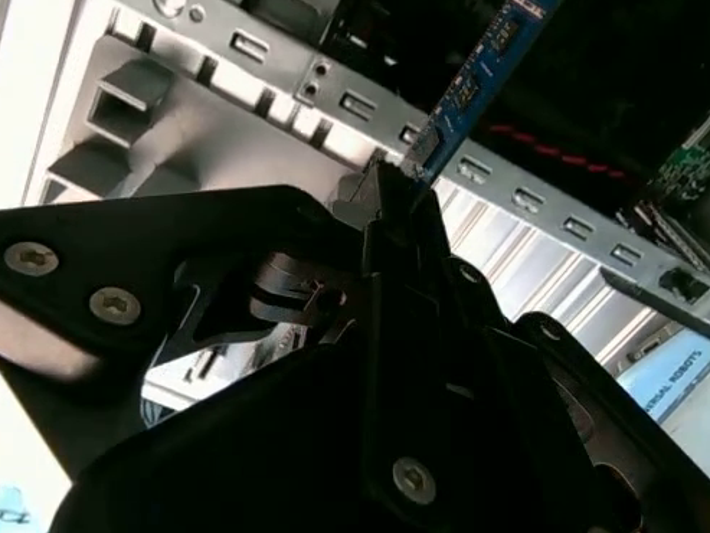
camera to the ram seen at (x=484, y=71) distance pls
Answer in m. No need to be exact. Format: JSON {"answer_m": 0.14}
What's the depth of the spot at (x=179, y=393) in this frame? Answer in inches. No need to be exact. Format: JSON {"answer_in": 20}
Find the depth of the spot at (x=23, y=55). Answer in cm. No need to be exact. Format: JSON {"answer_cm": 34}
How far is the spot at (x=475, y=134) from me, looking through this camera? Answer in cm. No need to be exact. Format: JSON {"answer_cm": 19}
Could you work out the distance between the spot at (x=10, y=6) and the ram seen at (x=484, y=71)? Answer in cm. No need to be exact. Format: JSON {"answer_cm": 32}
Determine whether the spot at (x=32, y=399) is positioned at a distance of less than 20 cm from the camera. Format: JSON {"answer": true}
